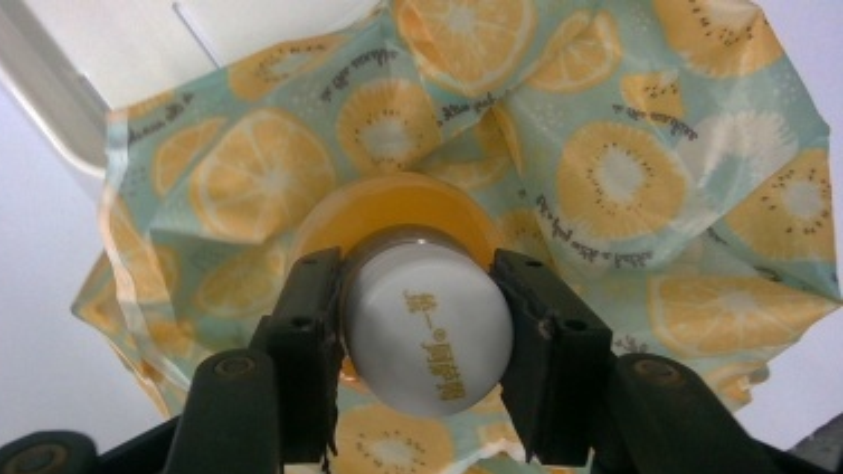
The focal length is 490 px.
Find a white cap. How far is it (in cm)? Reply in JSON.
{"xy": [430, 329], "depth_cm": 8.8}
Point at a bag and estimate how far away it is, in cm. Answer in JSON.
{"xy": [611, 168], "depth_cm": 18.3}
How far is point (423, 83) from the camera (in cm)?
17.6
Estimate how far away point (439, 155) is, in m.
0.23
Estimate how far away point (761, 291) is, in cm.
16.0
